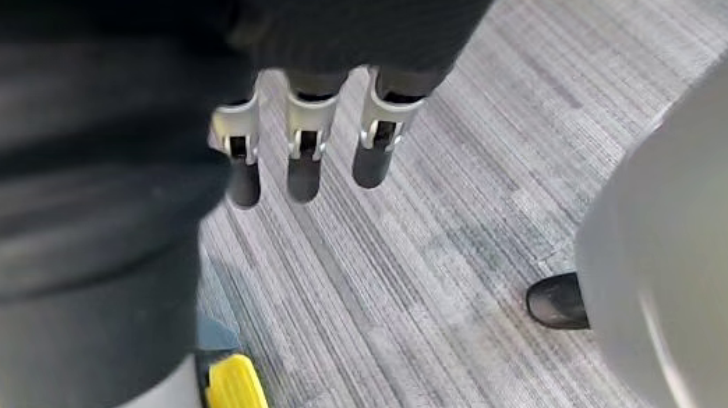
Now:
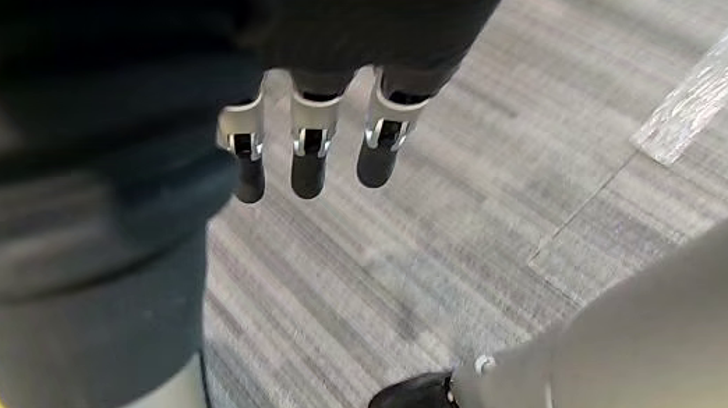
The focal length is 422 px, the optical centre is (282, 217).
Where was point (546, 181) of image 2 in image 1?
[585, 183]
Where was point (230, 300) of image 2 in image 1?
[252, 234]
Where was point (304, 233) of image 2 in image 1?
[331, 185]
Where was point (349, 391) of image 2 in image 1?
[335, 338]
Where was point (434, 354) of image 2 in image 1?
[421, 324]
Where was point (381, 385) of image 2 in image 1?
[365, 339]
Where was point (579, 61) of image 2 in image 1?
[670, 58]
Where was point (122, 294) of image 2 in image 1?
on the gripper
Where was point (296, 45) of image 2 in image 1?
on the gripper
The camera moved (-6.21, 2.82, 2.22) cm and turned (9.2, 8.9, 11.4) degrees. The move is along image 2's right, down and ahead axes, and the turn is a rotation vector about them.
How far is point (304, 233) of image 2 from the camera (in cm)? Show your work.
Same point in image 1: (331, 185)
Lens distortion: small
Without the rotation = (331, 185) rotated by (-9.2, -8.9, -11.4) degrees = (265, 250)
Parallax in x = 265 - 304 = -39 px
Pixels from centre = 265 - 282 = -17 px
Depth = (focal length * move right - pixels from centre * move ahead) / parallax = (422 * (-6.21) - (-17) * 2.22) / (-39) = (-2620.62 - (-37.74)) / (-39) = -2582.88 / (-39) = 66.2 cm
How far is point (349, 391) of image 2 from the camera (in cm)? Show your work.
Same point in image 1: (335, 338)
Lens distortion: small
Without the rotation = (335, 338) rotated by (-9.2, -8.9, -11.4) degrees = (302, 406)
Parallax in x = 302 - 349 = -47 px
Pixels from centre = 302 - 282 = 20 px
Depth = (focal length * move right - pixels from centre * move ahead) / parallax = (422 * (-6.21) - 20 * 2.22) / (-47) = (-2620.62 - 44.4) / (-47) = -2665.02 / (-47) = 56.7 cm
